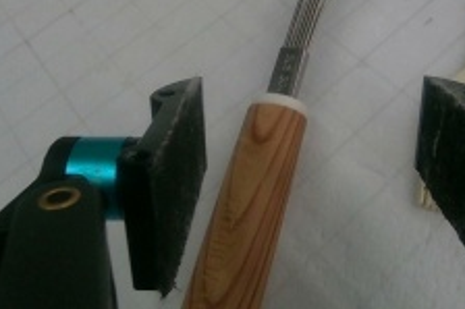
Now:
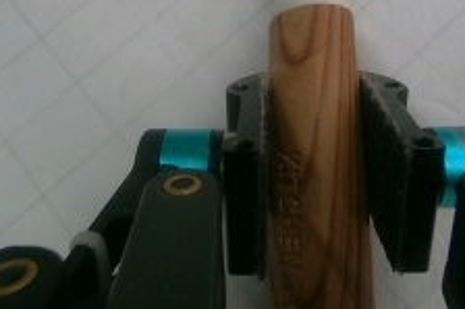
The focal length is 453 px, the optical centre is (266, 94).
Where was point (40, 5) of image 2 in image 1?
[83, 97]
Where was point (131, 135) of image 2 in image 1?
hidden
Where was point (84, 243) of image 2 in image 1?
on the gripper
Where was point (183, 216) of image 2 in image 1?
on the gripper
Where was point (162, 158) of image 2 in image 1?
on the gripper
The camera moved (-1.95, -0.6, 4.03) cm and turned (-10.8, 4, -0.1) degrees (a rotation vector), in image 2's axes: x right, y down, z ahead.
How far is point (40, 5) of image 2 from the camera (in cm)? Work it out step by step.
Same point in image 1: (83, 97)
Lens distortion: small
Corrected for the turn = (83, 97) rotated by (10.8, -4, 0.1) degrees = (42, 9)
Parallax in y = 9 - 5 = 4 px, too small to triangulate
Estimated depth ≈ 13.4 cm
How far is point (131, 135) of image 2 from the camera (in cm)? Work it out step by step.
Same point in image 1: hidden, so can't triangulate
Estimated depth ≈ 11.7 cm
